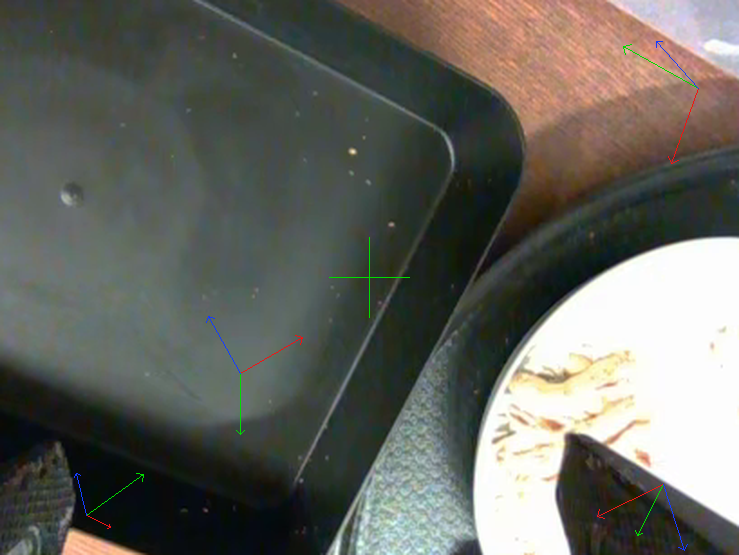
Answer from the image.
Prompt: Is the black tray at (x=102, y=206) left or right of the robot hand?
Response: left

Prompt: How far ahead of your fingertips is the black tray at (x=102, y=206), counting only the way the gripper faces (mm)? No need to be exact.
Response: around 131 millimeters

